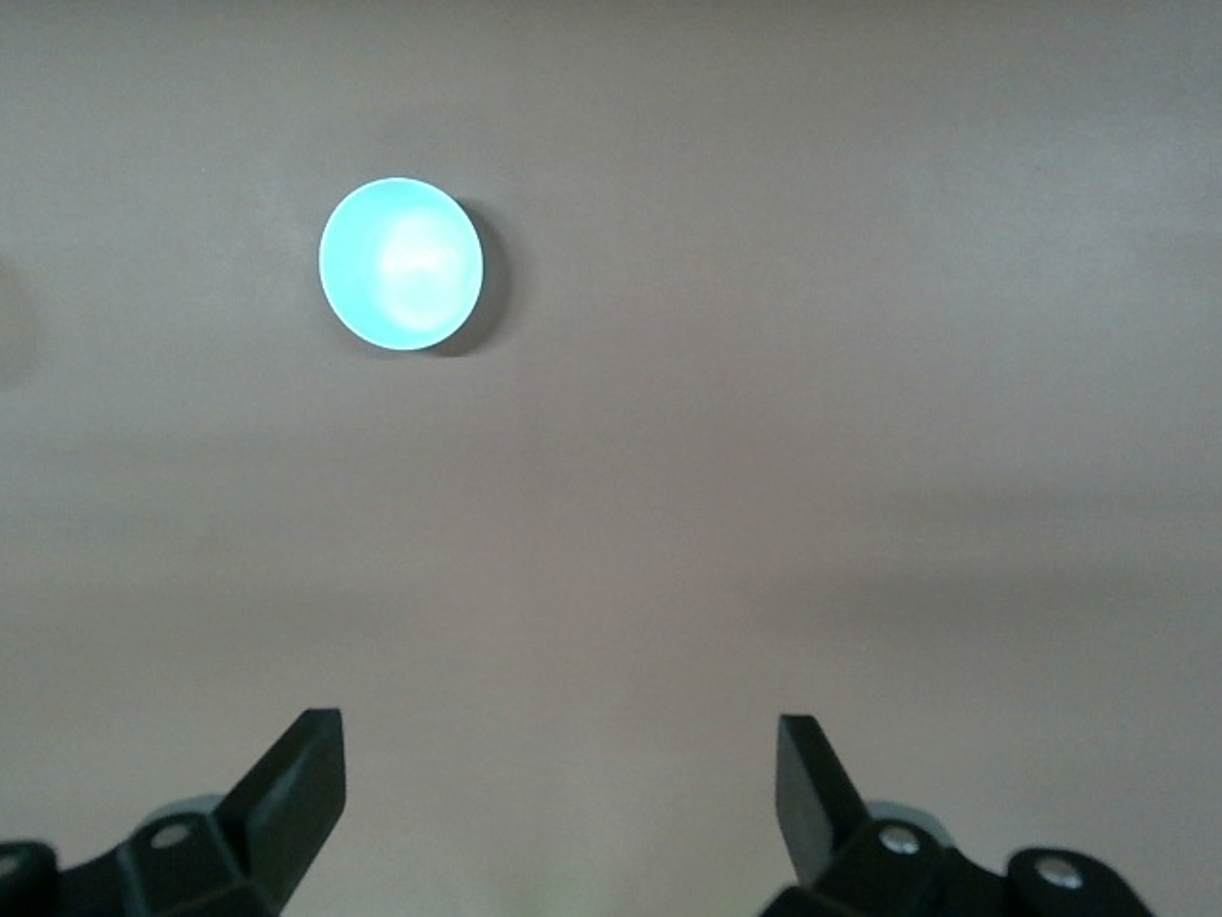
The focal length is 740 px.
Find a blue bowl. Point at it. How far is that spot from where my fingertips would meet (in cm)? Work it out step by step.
Where the fingertips would meet: pixel (567, 730), depth ~ 16.4 cm
Blue bowl: pixel (401, 258), depth ~ 56.6 cm
Forward = object depth - fingertip depth = 56.6 - 16.4 = 40.2 cm
Right of the fingertips ~ -15.4 cm
Down from the fingertips ~ -21.5 cm
Total distance = sqrt(forward**2 + right**2 + down**2) = sqrt(40.2**2 + (-15.4)**2 + (-21.5)**2) = 48.1 cm
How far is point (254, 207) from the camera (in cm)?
57.2
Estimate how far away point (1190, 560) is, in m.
0.573
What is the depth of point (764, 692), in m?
0.613
